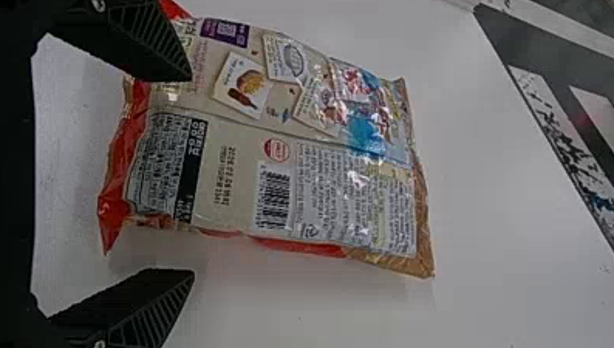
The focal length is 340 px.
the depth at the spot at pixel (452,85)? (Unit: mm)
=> 417
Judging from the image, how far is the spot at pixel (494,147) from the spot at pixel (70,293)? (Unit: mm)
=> 403
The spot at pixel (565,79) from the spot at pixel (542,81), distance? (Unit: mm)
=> 434
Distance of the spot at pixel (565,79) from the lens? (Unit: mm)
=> 2734
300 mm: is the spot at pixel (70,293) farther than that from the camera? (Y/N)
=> N.
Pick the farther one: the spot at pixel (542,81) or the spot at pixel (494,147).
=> spot at pixel (542,81)
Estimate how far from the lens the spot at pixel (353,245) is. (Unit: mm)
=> 203
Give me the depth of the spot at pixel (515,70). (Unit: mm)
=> 2424
